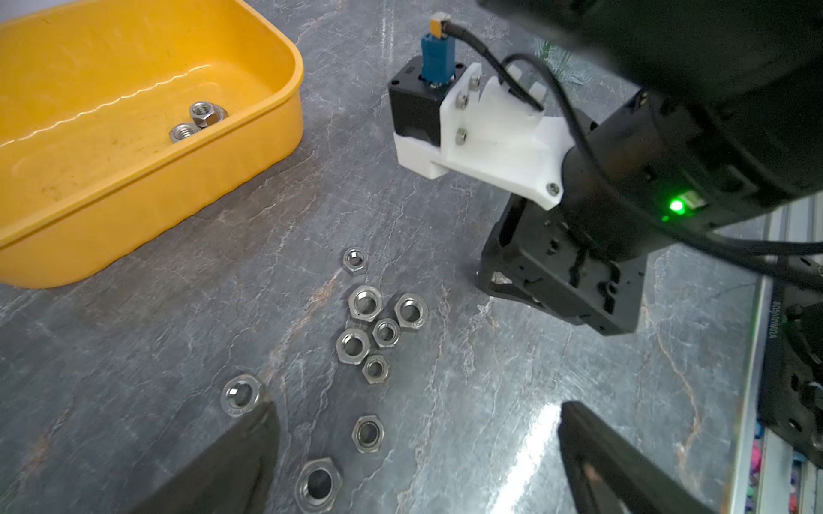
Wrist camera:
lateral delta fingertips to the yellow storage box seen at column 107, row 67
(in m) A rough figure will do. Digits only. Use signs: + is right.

-0.25

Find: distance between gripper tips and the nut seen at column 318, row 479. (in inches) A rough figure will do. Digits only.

5

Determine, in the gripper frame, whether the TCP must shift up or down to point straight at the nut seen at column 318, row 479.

down

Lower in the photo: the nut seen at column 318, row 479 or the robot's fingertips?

the nut seen at column 318, row 479

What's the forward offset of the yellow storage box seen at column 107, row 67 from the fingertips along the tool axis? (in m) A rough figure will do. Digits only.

0.22

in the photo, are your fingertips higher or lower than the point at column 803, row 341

lower

